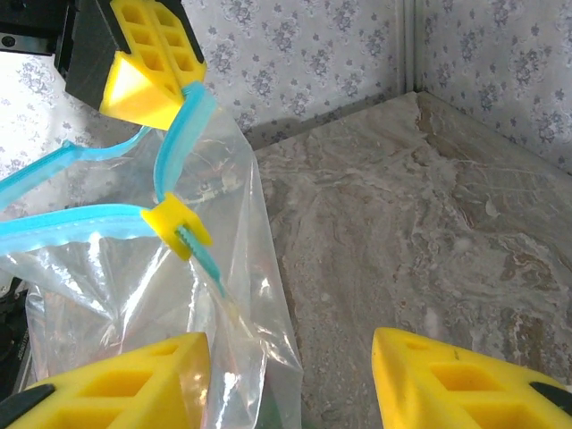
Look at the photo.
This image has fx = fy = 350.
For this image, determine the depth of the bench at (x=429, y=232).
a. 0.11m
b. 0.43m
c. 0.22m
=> b
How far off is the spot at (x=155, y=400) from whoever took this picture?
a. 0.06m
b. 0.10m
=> a
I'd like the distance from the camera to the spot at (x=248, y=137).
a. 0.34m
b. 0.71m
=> b
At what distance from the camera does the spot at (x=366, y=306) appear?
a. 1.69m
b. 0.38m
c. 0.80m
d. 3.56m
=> b
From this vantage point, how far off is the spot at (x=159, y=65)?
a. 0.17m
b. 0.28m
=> a
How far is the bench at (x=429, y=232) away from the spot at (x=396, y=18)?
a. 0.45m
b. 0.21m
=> a
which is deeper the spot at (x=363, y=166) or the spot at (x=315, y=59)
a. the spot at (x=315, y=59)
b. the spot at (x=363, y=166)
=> a
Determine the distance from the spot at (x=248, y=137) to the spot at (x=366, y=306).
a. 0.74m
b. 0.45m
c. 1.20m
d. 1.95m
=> b
